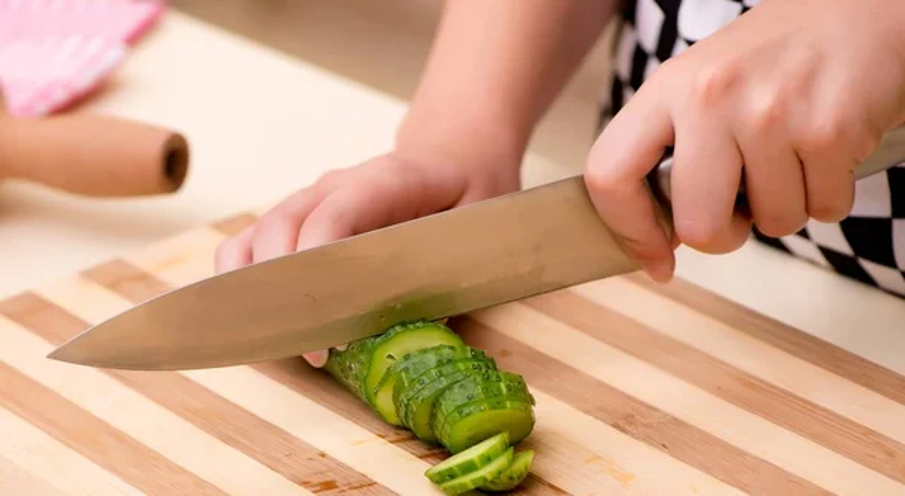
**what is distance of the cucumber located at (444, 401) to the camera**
71.1 cm

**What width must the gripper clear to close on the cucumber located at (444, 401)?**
3.6 cm

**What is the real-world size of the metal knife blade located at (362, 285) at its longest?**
19.5 cm

